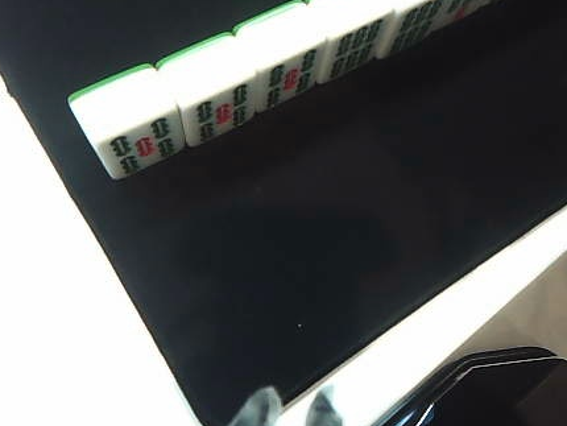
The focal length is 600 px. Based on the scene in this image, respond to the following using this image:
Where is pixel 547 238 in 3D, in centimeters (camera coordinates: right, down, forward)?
(12.4, 1.2, 27.2)

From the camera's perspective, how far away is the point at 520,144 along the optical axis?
28.1 centimetres

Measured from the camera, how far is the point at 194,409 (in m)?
0.24

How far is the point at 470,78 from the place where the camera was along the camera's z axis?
11.35 inches

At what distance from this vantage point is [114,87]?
0.23m

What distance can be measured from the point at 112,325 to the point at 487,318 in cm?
15.7

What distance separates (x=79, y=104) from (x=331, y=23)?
0.10 metres

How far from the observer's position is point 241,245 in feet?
0.85

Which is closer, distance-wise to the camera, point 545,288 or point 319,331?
point 319,331

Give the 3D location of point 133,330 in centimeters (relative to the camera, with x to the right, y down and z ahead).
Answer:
(-5.8, 4.6, 24.8)

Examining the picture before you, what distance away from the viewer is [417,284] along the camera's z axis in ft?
0.85

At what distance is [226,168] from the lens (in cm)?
26.7

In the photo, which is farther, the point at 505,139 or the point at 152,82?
the point at 505,139

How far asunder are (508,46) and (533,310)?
90.4 centimetres

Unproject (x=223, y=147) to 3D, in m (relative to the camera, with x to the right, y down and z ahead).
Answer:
(-0.027, -0.029, 0.269)

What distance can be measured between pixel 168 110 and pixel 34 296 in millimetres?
92

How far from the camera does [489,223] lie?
0.27m

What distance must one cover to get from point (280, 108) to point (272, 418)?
13.3 cm

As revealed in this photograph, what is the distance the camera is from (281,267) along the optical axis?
0.26 metres

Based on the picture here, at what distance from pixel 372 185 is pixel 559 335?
3.161 feet

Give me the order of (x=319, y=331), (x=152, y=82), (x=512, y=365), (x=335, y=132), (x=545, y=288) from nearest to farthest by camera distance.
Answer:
1. (x=152, y=82)
2. (x=319, y=331)
3. (x=335, y=132)
4. (x=512, y=365)
5. (x=545, y=288)

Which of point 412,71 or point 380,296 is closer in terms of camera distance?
point 380,296

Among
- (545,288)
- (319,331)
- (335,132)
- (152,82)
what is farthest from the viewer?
(545,288)
